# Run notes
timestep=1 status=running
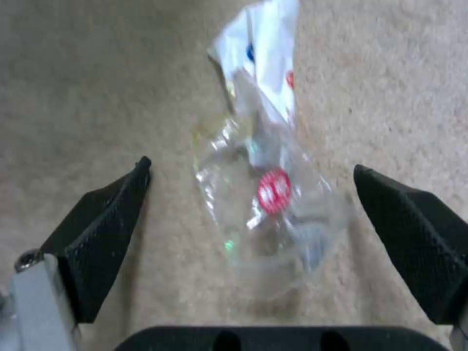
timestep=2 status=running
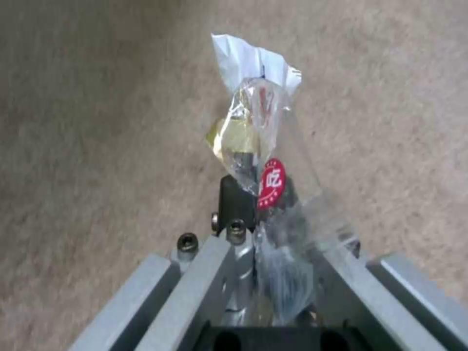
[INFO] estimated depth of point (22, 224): 11.5 cm
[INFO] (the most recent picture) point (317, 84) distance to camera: 17.1 cm
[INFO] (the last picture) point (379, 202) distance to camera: 13.9 cm
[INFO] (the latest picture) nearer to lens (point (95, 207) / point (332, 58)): Point (95, 207)
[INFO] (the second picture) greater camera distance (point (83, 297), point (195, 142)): Point (195, 142)
